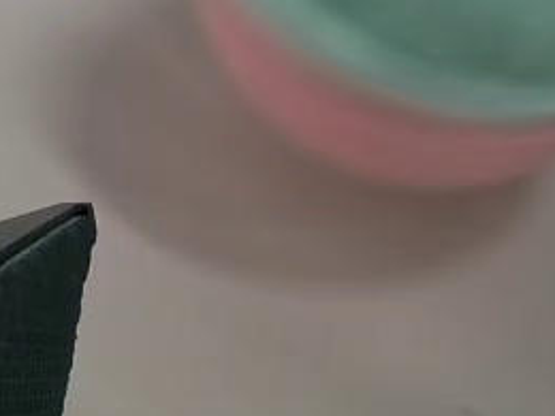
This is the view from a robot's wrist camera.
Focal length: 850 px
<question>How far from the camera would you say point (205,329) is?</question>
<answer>Point (205,329) sits about 0.205m away.</answer>
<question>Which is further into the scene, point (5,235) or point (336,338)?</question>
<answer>The farther one is point (336,338).</answer>
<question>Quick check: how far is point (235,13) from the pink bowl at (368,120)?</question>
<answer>Straight line: 0.040m.</answer>
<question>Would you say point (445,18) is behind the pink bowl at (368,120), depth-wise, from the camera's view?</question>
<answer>yep</answer>
